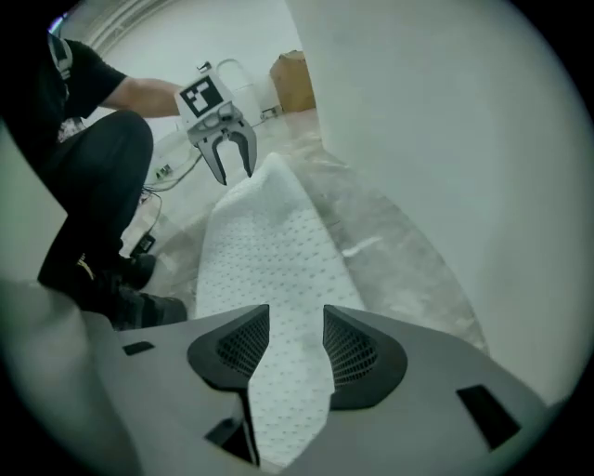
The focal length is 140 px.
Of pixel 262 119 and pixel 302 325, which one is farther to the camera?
pixel 262 119

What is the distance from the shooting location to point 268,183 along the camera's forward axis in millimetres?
355

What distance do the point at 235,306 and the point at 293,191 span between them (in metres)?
0.252

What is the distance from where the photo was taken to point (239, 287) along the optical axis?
21.9cm

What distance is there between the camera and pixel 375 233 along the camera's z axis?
0.216m

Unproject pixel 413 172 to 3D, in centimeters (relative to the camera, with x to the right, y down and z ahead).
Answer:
(18.0, -9.8, 16.5)

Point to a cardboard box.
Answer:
[291, 79]

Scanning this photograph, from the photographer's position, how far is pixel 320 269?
0.648ft

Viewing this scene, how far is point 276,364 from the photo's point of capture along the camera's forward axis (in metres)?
0.143

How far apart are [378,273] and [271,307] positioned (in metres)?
0.161

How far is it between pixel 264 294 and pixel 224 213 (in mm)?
259

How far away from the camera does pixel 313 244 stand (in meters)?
0.222

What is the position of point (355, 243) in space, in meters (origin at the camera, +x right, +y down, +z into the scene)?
(0.097, 0.010, 0.217)

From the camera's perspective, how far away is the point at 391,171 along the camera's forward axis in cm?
21.0

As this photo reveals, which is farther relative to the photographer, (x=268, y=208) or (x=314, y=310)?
(x=268, y=208)

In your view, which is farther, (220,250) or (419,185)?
(220,250)

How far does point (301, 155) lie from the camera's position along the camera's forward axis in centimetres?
45.3

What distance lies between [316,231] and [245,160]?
194 mm
